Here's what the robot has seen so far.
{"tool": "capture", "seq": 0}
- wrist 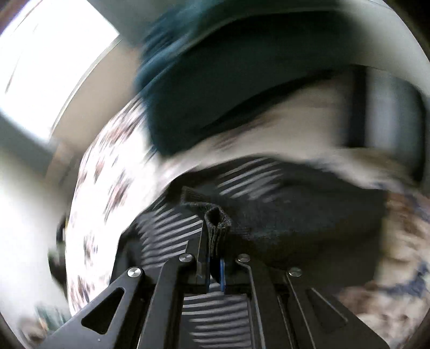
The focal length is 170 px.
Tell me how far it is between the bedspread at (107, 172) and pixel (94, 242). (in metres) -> 0.340
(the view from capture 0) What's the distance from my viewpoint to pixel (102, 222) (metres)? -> 0.556
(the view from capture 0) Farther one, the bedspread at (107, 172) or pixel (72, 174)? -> pixel (72, 174)
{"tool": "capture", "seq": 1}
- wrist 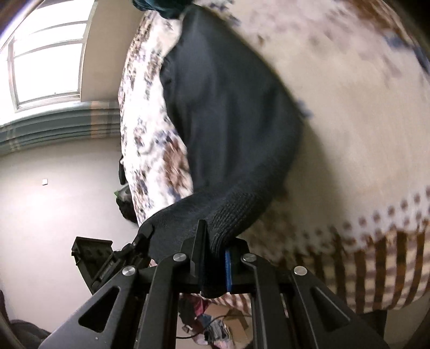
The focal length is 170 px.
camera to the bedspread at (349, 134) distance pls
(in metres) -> 0.122
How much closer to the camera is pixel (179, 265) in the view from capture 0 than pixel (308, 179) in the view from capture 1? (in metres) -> 0.100
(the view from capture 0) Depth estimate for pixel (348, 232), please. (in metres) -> 0.099
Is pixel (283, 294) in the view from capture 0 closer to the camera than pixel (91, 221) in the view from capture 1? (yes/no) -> yes
